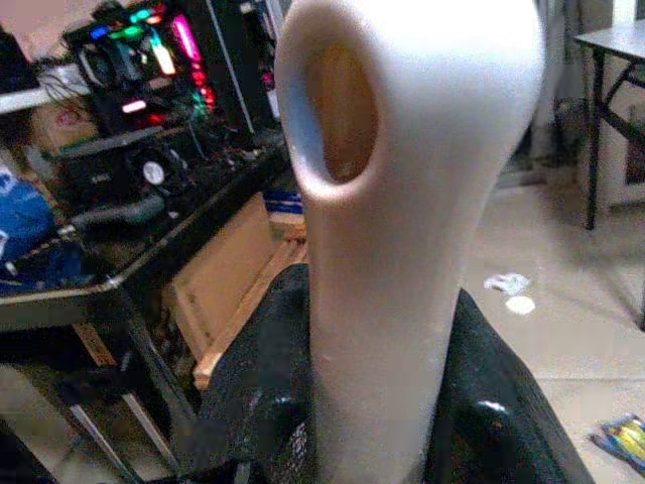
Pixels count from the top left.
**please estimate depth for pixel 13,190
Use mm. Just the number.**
862

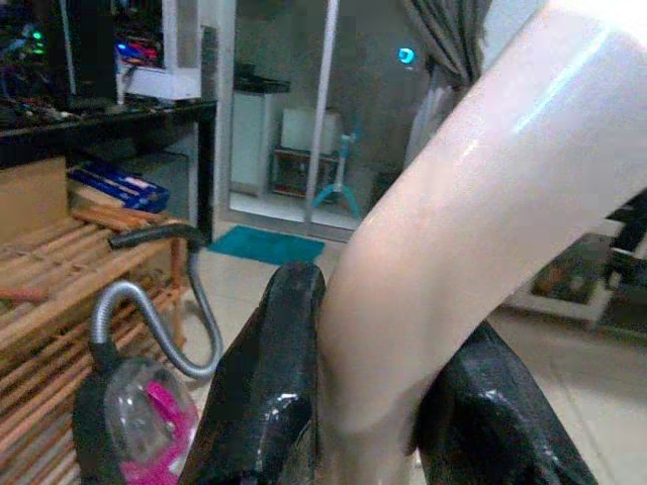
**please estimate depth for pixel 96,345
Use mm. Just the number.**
709

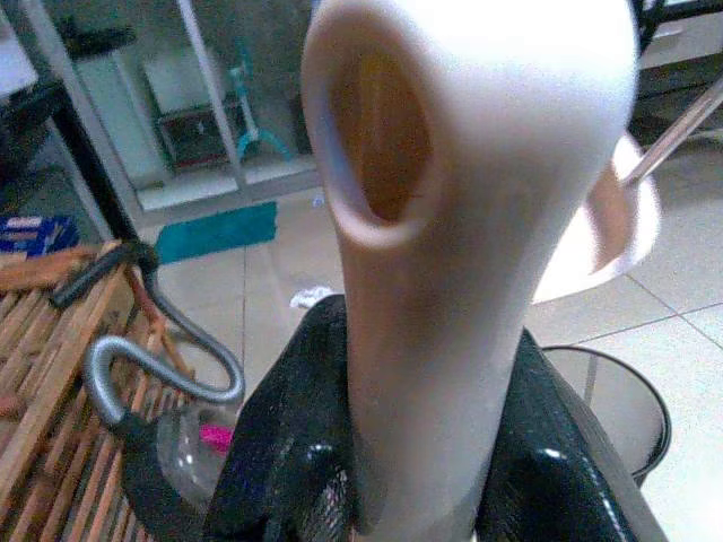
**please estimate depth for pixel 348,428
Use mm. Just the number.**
60

